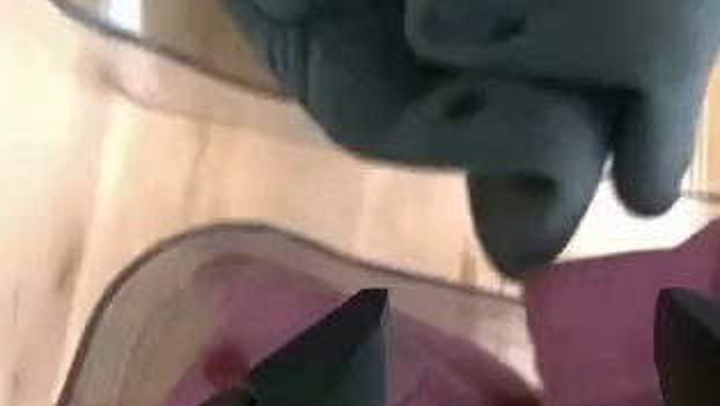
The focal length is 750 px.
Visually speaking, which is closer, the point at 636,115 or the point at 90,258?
the point at 636,115

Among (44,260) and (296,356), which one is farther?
(44,260)

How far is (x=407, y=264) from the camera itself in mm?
288

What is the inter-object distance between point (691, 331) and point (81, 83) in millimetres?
225

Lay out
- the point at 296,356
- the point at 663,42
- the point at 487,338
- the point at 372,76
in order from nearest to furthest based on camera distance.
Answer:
the point at 296,356
the point at 663,42
the point at 372,76
the point at 487,338

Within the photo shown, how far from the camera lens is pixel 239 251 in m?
0.27

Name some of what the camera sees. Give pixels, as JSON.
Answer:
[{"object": "maroon hat", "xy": [638, 315]}]

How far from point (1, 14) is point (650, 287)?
0.22 meters

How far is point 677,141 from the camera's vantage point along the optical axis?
0.497 ft

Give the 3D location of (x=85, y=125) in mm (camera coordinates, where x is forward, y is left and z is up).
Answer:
(261, 89, 26)

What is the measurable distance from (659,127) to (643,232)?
0.19 meters

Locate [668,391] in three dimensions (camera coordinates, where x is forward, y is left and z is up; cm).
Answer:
(9.7, -4.2, -2.6)

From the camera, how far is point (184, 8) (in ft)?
0.90

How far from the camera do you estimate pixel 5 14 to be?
25.7cm

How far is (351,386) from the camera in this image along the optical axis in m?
0.08

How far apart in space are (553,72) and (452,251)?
146mm

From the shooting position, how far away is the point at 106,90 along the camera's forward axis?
0.864ft

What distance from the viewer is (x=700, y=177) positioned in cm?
32.9
